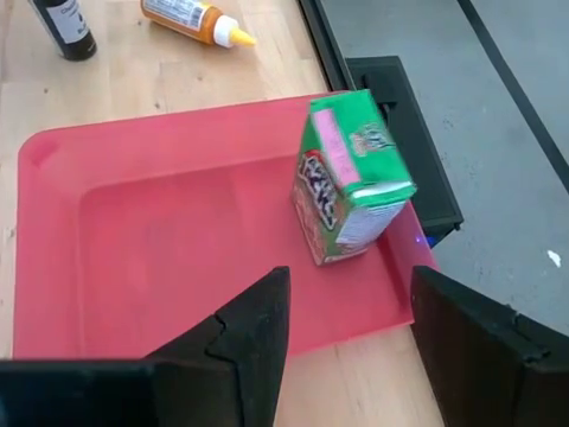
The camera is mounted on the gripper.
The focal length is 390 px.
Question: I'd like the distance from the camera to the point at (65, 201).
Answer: 31.3 cm.

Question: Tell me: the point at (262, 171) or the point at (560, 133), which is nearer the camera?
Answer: The point at (262, 171).

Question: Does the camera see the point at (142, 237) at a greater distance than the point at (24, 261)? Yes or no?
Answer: Yes.

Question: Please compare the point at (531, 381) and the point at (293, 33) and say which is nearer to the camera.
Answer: The point at (531, 381).

